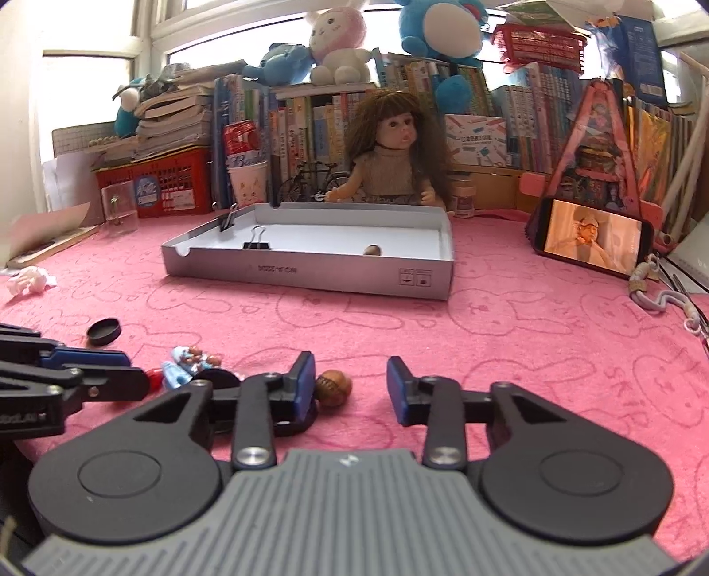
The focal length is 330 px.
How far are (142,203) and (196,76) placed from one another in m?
0.34

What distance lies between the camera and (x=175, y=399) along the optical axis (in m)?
0.08

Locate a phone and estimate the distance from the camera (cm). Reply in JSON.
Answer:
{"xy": [592, 237], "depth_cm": 33.2}

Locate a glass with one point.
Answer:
[118, 208]

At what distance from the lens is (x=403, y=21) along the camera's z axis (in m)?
0.52

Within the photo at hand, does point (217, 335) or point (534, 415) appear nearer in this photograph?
point (534, 415)

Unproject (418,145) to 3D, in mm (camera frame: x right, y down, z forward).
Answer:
(112, -228, 505)

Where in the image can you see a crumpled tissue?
[29,279]

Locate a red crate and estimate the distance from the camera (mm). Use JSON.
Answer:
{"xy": [164, 186], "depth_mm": 660}

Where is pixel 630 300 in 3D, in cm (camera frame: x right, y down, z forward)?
(28.8, 1.8, 25.0)

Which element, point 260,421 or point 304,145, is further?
point 304,145

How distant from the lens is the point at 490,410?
0.08 meters

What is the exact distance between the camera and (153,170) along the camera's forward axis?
0.65 meters

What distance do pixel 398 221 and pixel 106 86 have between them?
37.80 inches

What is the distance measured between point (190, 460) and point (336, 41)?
778 millimetres

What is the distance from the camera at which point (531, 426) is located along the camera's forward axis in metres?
0.06

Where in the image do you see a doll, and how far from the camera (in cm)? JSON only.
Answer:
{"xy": [390, 164], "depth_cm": 51.7}

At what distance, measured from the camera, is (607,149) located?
31.3cm

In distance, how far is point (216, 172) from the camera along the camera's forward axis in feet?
2.13

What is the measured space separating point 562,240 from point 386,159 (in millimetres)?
304

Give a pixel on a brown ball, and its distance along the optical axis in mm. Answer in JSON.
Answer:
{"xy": [335, 388], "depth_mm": 161}

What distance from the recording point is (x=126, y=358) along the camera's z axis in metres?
0.17

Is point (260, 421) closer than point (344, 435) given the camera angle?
Yes
